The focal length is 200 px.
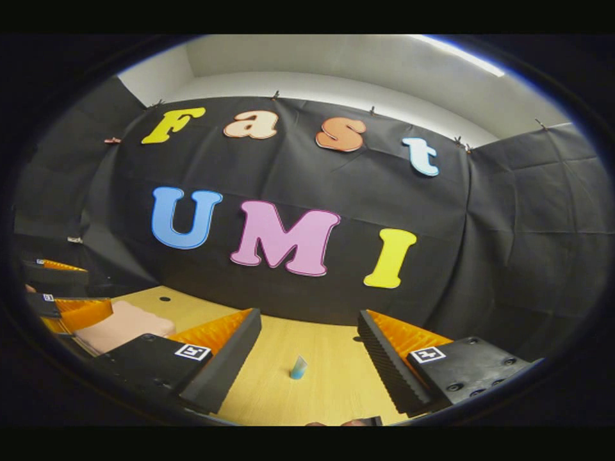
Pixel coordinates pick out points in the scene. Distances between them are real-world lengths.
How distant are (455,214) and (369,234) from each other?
0.498 meters

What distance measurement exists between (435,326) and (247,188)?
1.157 meters

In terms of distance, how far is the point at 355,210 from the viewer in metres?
0.719

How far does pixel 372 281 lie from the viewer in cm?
73.1

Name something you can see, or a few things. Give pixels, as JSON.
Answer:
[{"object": "suitcase", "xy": [120, 324]}]

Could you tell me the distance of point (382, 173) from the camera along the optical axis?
719 millimetres

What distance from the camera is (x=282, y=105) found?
71.6 centimetres

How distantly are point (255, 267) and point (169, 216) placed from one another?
0.483 metres

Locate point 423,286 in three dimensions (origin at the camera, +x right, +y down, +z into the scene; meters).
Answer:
(0.539, 0.281, 0.736)

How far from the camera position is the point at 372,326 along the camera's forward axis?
107 millimetres

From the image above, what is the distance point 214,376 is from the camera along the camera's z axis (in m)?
0.049

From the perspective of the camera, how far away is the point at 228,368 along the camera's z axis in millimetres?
65

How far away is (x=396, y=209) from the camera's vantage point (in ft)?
2.369

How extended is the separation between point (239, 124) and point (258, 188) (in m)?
0.393

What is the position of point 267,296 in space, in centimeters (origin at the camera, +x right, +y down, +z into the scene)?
(-16.4, 29.8, 73.3)
